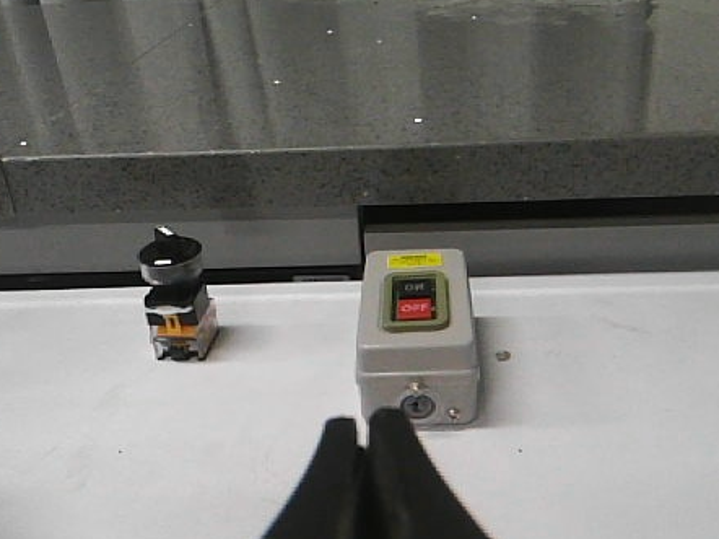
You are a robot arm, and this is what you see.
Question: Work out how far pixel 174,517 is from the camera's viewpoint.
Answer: About 358 mm.

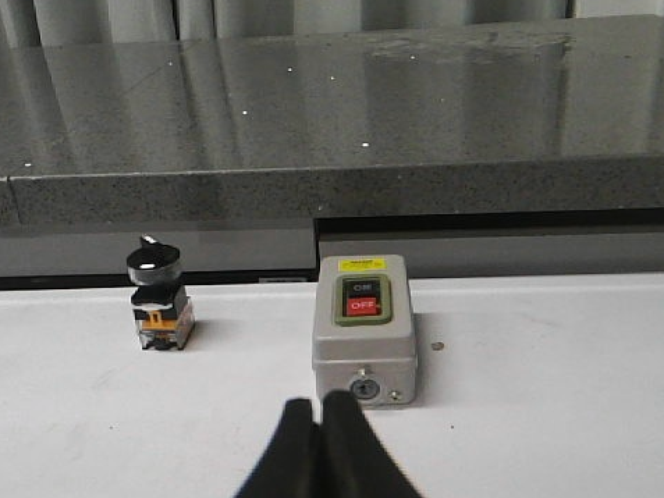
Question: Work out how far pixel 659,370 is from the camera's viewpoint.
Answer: About 414 mm.

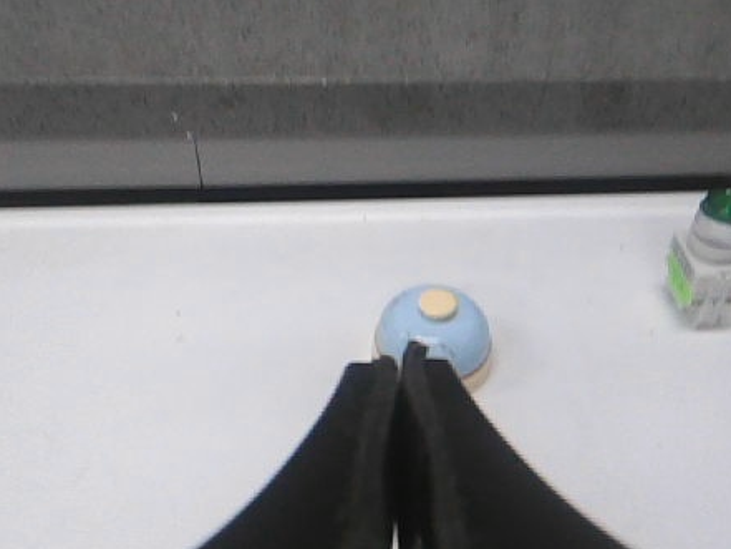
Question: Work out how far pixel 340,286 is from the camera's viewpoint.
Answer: About 475 mm.

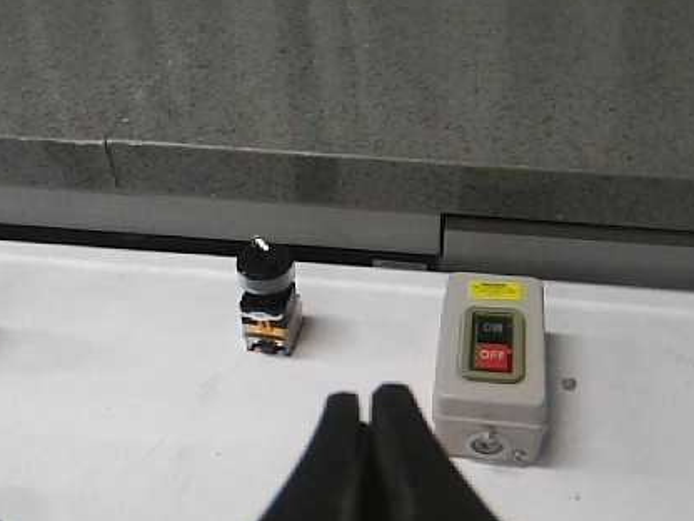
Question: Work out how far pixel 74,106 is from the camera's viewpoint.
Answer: About 579 mm.

